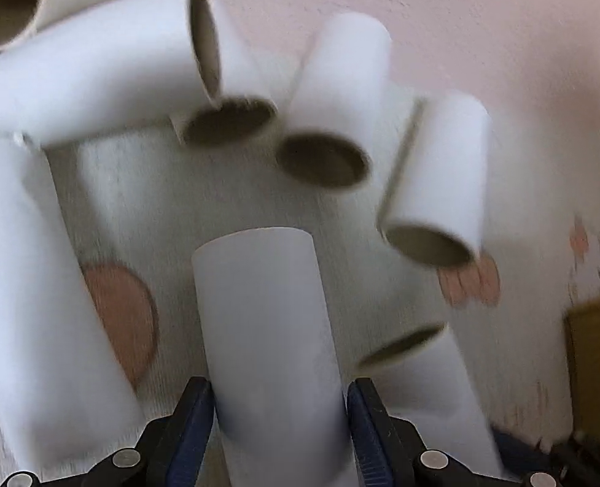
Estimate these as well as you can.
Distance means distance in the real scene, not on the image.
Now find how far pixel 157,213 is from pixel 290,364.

~79 mm

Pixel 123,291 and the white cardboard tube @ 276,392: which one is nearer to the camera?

the white cardboard tube @ 276,392

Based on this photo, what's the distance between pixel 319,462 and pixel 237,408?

~30 mm

